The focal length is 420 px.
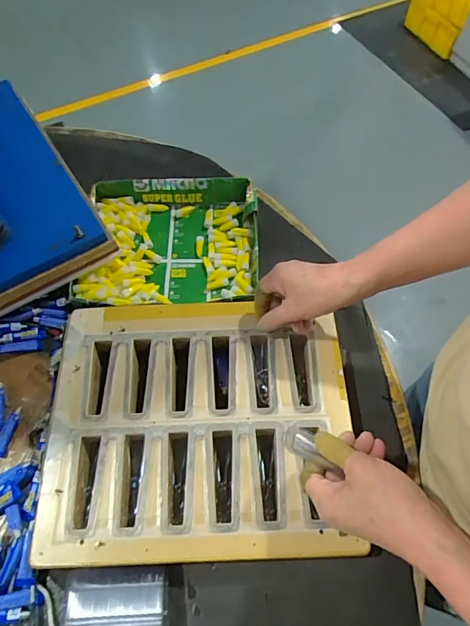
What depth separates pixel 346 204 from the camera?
212.0 cm

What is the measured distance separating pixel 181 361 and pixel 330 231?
1.82 meters

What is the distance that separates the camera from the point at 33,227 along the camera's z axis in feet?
1.83

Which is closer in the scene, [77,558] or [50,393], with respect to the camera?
[77,558]

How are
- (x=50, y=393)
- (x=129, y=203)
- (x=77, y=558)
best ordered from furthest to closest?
(x=129, y=203), (x=50, y=393), (x=77, y=558)

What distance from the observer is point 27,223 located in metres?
0.56

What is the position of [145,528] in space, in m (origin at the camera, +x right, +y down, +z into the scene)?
(-0.091, 0.220, 0.427)

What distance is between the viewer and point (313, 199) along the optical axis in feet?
6.99

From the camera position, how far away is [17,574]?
42.2cm

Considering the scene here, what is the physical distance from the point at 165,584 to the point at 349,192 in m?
1.98

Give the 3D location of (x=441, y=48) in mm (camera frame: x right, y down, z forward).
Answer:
(1034, -1328, 2098)

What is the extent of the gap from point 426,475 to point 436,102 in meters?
1.80

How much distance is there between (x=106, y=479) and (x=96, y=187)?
437mm

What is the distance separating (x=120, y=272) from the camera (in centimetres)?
59.5

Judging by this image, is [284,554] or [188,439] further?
[188,439]

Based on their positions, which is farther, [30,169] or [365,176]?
[365,176]

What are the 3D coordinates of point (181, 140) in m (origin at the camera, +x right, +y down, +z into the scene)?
(-0.321, -1.026, 2.493)

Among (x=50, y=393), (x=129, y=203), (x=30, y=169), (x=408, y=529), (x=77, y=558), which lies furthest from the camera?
(x=129, y=203)

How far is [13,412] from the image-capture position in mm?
513

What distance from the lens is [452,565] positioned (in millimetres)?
292

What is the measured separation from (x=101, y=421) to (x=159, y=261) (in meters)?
0.25

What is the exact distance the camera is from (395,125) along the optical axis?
5.983ft

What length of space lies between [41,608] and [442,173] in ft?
6.91
